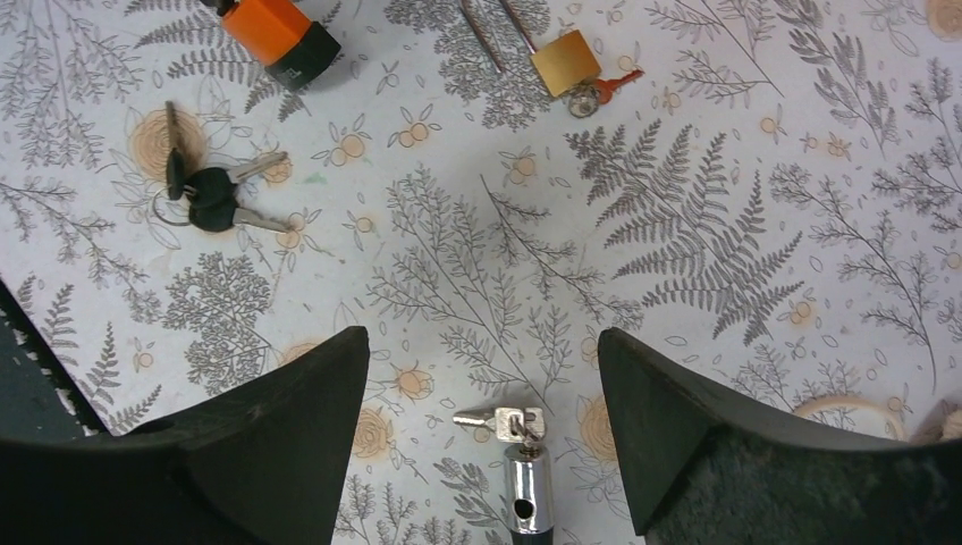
Q: would 34 centimeters of forward travel leave the gripper short of the brass padlock near (564, 64)
A: No
Q: Ignoring left-right and up-down, how far ahead of the fingers along the gripper's pointing direction is the small key near (492, 419) (cm)?
A: ~3.0 centimeters
Q: Please report the left/right offset of the small key near (492, 419) from the gripper. Report lengths in cm.
A: Right: 0.5 centimeters
Q: State whether the brass padlock near (564, 64) appears left or right of the gripper.
A: Right
